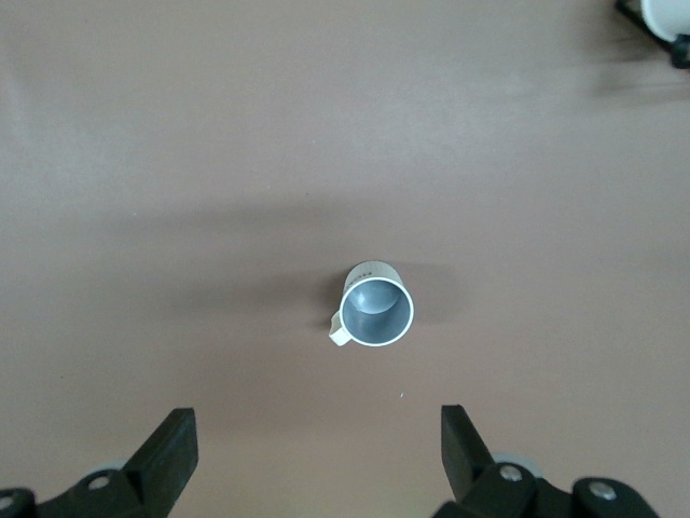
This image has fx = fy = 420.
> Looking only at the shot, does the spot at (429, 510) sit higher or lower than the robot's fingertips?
lower
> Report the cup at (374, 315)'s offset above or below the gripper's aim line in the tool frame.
59 mm down
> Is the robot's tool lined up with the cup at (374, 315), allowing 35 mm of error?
no
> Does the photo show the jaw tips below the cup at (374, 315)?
yes
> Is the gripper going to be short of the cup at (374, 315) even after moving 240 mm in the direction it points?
yes
